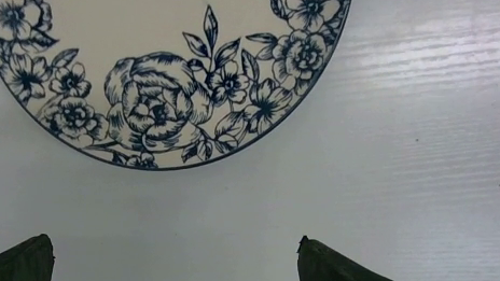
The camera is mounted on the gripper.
Q1. How far does the hand need to go straight ahead to be even with the blue-patterned plate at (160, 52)?
A1. 0.149 meters.

Q2. How far must I translate sideways so my jaws align with the blue-patterned plate?
A2. 0.012 meters left.

